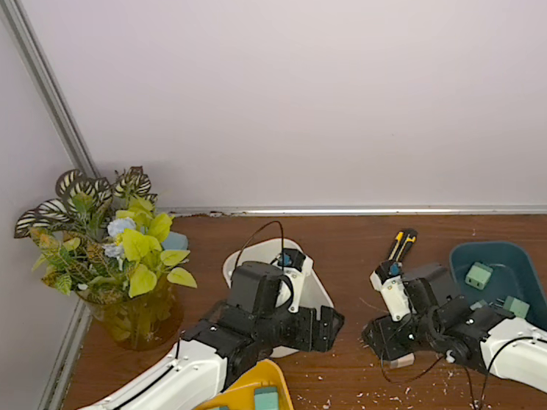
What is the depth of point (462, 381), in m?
0.960
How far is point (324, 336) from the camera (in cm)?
78.1
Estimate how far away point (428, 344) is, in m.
0.694
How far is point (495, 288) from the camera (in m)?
1.096
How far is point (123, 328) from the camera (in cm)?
101.2
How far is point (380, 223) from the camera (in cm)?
121.3
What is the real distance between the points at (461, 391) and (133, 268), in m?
0.595
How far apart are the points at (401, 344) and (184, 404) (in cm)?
35.7
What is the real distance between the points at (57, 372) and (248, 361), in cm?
57.8
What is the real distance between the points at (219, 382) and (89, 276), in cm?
41.5
